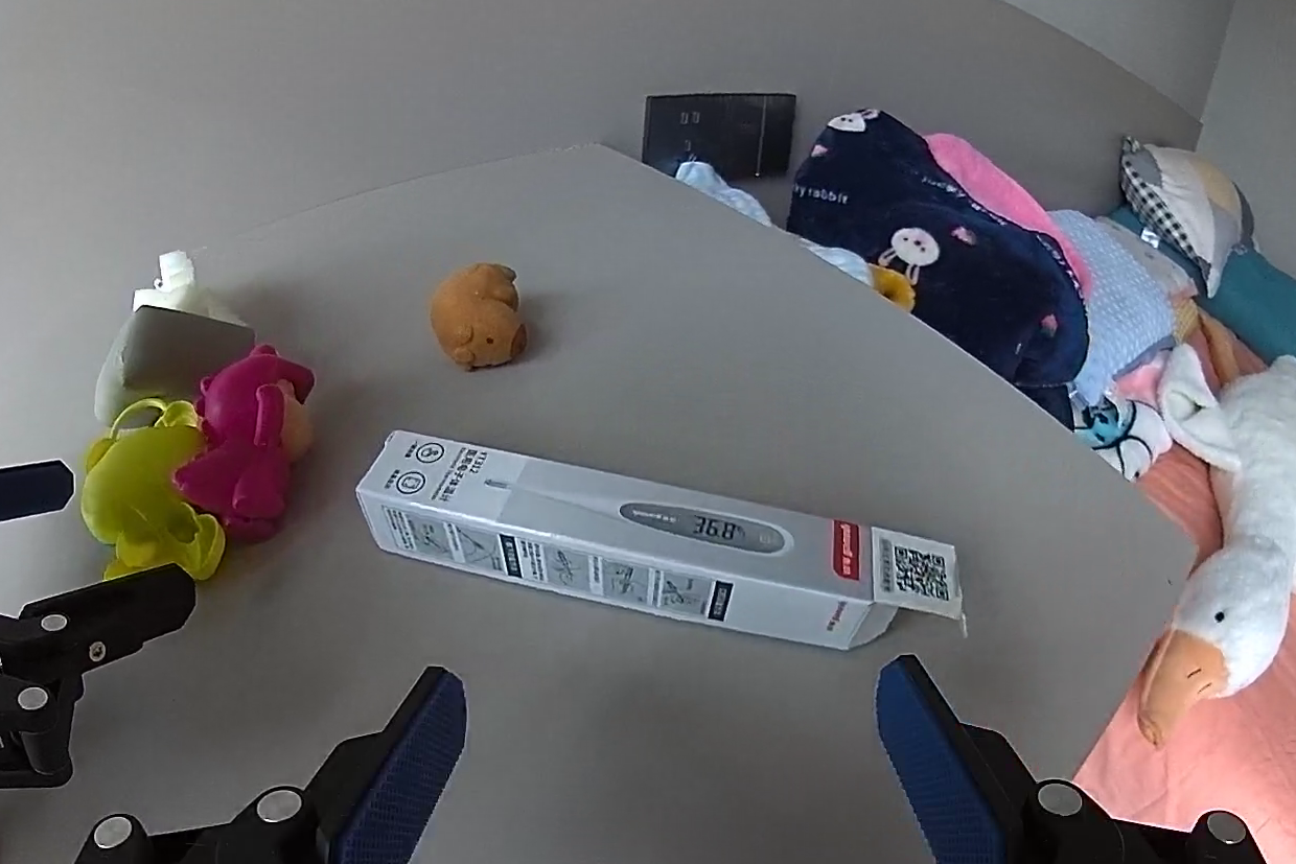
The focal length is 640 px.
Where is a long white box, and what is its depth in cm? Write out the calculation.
Pixel: (702, 559)
Edges: (647, 612), (673, 487)
Apparent span = √((673 − 647)² + (612 − 487)²) = 128 px
Physical span ≈ 3.4 cm
Distance = focal length × physical span / apparent span = 640 × 3.4 / 128 = 17.0 cm
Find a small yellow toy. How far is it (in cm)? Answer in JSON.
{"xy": [134, 507], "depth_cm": 14.7}
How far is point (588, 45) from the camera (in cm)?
38.5
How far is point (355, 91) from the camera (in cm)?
31.3
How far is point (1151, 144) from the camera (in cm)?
118.7
